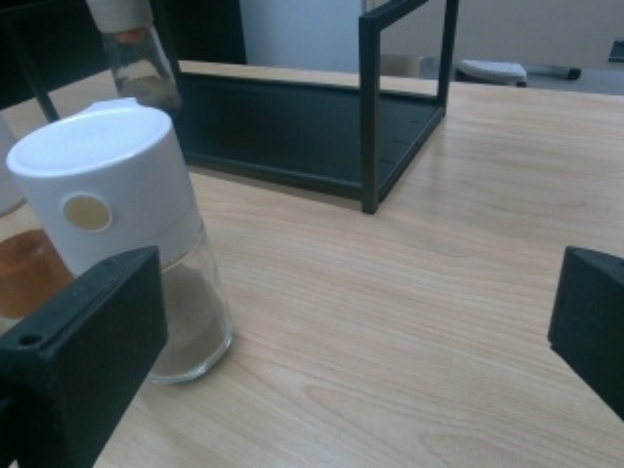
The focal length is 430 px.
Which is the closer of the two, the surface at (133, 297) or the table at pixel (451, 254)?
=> surface at (133, 297)
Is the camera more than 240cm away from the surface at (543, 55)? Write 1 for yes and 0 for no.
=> 0
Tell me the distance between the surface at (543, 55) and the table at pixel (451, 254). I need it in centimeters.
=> 145.5
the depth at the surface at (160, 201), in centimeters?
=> 15.0
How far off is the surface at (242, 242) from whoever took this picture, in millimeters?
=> 307
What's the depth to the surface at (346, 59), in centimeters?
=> 181.1
